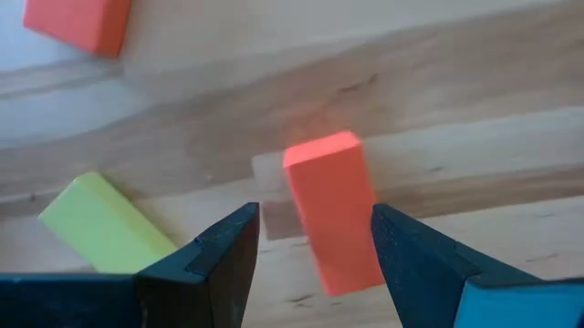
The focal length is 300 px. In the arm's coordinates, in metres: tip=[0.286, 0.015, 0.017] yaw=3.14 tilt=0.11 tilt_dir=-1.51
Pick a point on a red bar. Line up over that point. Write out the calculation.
Red bar: pixel (333, 214)
Where the gripper would land: (320, 213)
Offset right in the image ~ 0.005 m
Offset up in the image ~ -0.001 m
Image right, in the arm's axes = (cos(yaw), sin(yaw)) = (cos(3.14), sin(3.14)) = (-1.000, 0.002)
Image up, in the arm's axes = (-sin(yaw), cos(yaw)) = (-0.002, -1.000)
Move = offset right * image right + offset up * image up = 0.005 * (-1.000, 0.002) + (-0.001) * (-0.002, -1.000) = (-0.005, 0.001) m
Target = tip + move = (0.286, 0.015) + (-0.005, 0.001) = (0.281, 0.016) m
Length of the move = sqrt((-0.005)**2 + 0.001**2) = 0.005 m
Lined up before the move (within 0.02 m)? 0.005 < 0.02, so yes
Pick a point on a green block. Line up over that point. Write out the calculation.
Green block: pixel (104, 231)
Where the gripper would land: (320, 213)
Offset right in the image ~ -0.099 m
Offset up in the image ~ -0.016 m
Image right, in the arm's axes = (cos(yaw), sin(yaw)) = (cos(3.14), sin(3.14)) = (-1.000, 0.002)
Image up, in the arm's axes = (-sin(yaw), cos(yaw)) = (-0.002, -1.000)
Move = offset right * image right + offset up * image up = -0.099 * (-1.000, 0.002) + (-0.016) * (-0.002, -1.000) = (0.099, 0.016) m
Target = tip + move = (0.286, 0.015) + (0.099, 0.016) = (0.385, 0.031) m
Length of the move = sqrt(0.099**2 + 0.016**2) = 0.100 m
Lined up before the move (within 0.02 m)? 0.100 >= 0.02, so no
